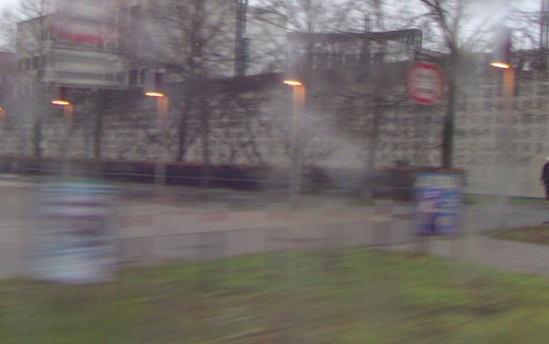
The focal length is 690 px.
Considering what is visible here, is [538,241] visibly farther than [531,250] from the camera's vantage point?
Yes

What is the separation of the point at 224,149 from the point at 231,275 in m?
37.2

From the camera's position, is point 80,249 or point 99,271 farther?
point 80,249

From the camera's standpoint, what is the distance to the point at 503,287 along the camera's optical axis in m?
8.10

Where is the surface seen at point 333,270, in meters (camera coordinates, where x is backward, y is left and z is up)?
(-8.70, -0.70, -1.17)

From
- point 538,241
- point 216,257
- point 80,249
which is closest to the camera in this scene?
point 216,257

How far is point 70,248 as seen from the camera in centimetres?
971

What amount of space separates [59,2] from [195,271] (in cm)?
339

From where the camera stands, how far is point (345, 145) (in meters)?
38.5

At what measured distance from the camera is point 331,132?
39156mm

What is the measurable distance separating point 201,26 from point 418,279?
19.6m

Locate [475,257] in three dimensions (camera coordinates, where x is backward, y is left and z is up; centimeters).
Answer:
(-1074, -294, -122)

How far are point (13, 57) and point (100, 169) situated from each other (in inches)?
624

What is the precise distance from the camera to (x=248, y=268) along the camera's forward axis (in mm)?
8377

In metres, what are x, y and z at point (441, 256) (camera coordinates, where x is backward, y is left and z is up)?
(-10.20, -2.34, -1.15)

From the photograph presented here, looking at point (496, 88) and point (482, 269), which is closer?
point (482, 269)

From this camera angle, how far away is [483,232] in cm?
1430

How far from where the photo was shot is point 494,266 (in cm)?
956

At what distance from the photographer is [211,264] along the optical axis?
8402 mm

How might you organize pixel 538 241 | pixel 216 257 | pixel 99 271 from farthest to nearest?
pixel 538 241 > pixel 216 257 > pixel 99 271

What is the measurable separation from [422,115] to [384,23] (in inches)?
598

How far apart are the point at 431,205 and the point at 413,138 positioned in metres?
25.9

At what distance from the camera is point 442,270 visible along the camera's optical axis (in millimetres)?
9126
